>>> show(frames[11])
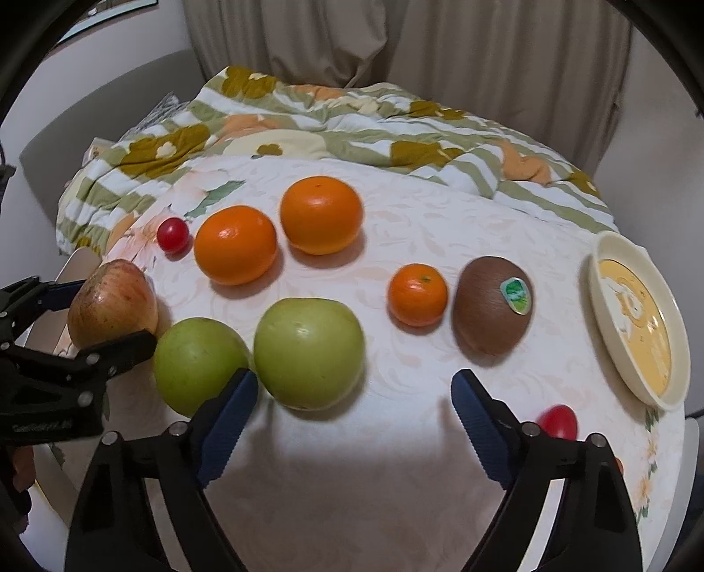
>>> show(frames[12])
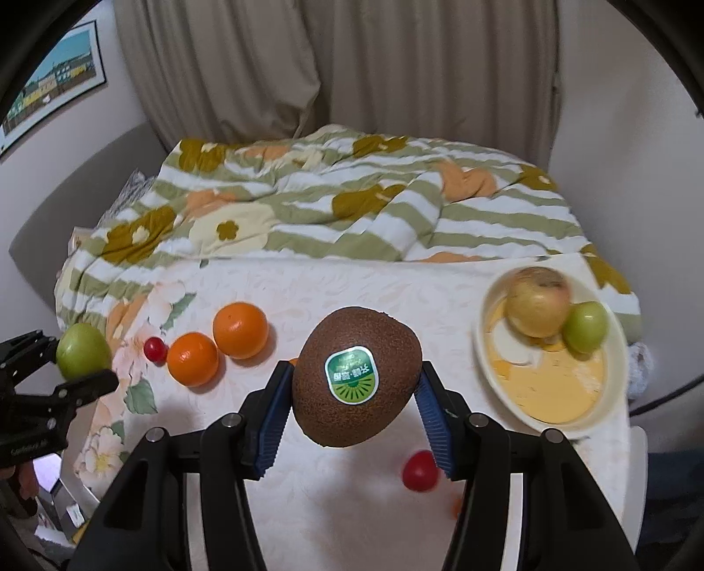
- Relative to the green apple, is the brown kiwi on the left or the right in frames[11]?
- right
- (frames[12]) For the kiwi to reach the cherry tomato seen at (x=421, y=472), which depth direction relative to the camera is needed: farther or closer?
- farther
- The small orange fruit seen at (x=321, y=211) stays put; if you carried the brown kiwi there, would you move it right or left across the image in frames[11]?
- left
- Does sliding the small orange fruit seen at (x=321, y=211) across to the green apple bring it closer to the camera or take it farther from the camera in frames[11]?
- closer
